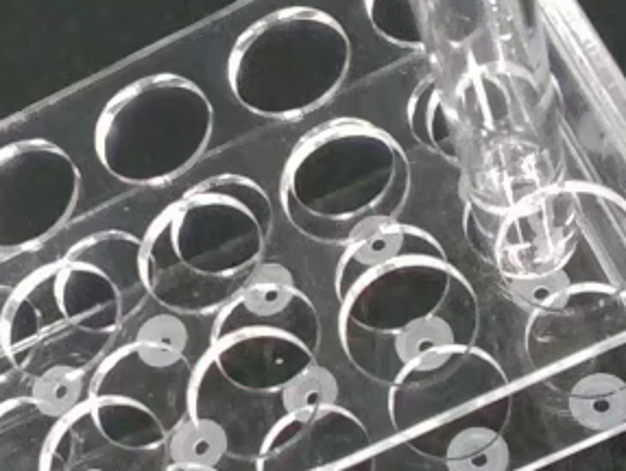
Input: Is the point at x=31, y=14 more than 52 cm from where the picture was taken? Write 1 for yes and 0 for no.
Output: 0
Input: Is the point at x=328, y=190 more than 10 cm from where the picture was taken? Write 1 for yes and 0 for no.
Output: 1
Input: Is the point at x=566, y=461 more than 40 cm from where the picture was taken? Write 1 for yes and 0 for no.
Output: 0
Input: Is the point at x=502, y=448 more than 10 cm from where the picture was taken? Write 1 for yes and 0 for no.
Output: 1
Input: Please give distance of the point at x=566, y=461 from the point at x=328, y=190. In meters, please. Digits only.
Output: 0.074
